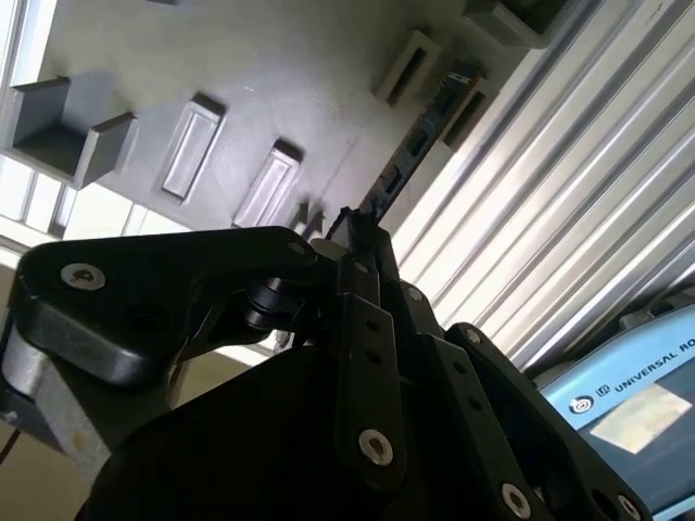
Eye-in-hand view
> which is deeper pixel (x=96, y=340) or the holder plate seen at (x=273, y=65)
the holder plate seen at (x=273, y=65)
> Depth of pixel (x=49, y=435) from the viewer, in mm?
76 mm
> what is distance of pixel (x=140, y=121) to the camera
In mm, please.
228 mm
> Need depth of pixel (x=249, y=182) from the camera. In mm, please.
245 mm
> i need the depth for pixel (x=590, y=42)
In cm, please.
22.4 cm
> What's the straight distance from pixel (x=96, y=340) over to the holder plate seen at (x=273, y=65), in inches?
7.4 in
